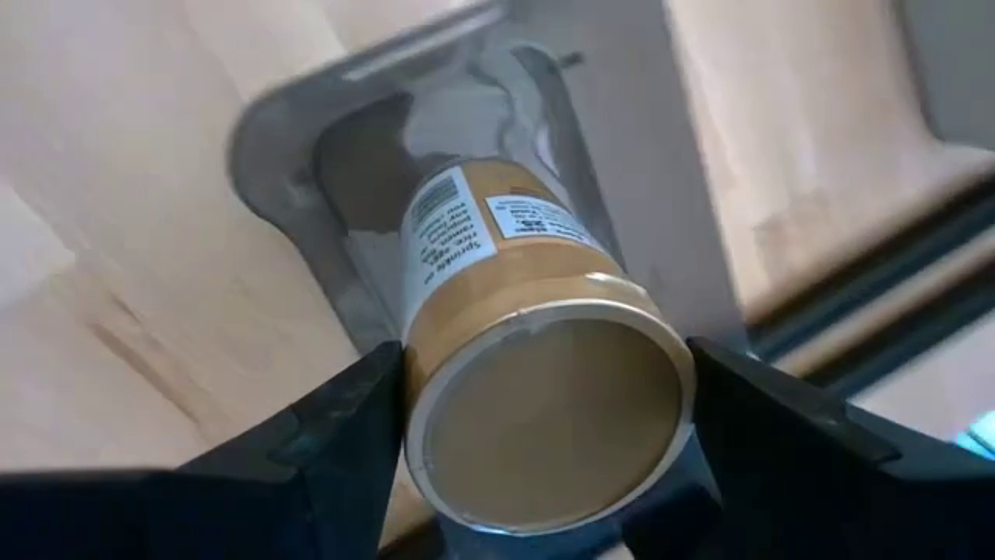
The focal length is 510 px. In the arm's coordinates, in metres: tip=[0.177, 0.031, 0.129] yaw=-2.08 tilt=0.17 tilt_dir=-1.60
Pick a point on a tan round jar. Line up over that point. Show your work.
Tan round jar: at (551, 371)
Where the gripper would land: (545, 369)
Error right in the picture ≈ -0.003 m
Error up in the picture ≈ 0.007 m
Picture right, in the arm's axes = (cos(yaw), sin(yaw)) = (cos(-2.08), sin(-2.08)) = (-0.487, -0.873)
Picture up, in the arm's axes = (-sin(yaw), cos(yaw)) = (0.873, -0.487)
Move = error right × picture right + error up × picture up = -0.003 × (-0.487, -0.873) + 0.007 × (0.873, -0.487) = (0.008, -0.001) m
New position = tip + move = (0.177, 0.031) + (0.008, -0.001) = (0.185, 0.030) m
Distance to move = √(0.008² + (-0.001)²) = 0.008 m
Lined up already (within 0.02 m)? 0.008 < 0.02, so yes
